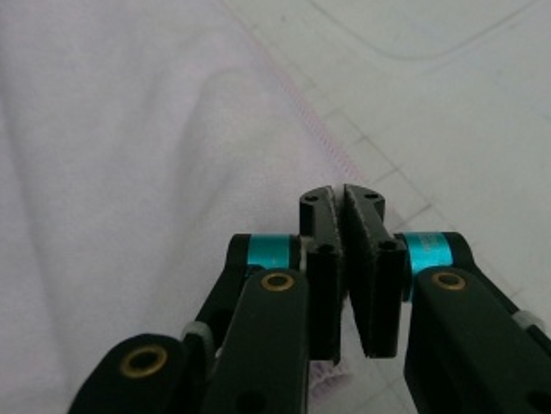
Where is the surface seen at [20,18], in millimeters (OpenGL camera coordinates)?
(-160, 119, -251)

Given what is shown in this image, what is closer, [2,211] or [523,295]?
[523,295]

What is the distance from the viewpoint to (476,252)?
12.3cm

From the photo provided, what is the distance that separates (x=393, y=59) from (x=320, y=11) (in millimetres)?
52

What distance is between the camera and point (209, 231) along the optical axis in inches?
5.19

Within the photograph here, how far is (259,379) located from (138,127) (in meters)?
0.159

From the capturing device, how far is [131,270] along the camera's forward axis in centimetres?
14.7

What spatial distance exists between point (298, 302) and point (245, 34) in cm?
17.1

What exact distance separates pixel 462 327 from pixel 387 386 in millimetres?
63

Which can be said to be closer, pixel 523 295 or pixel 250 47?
pixel 523 295

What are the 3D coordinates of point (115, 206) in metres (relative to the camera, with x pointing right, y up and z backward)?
(-0.066, 0.000, -0.164)

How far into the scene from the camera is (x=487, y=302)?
6.2 centimetres

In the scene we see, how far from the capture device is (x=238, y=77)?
181mm

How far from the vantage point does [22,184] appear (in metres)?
0.183

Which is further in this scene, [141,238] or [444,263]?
[141,238]

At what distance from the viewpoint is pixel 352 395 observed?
11.1cm

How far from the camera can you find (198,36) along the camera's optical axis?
8.03 inches

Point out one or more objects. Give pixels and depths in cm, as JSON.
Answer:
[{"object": "towel", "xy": [82, 170], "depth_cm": 17.9}]
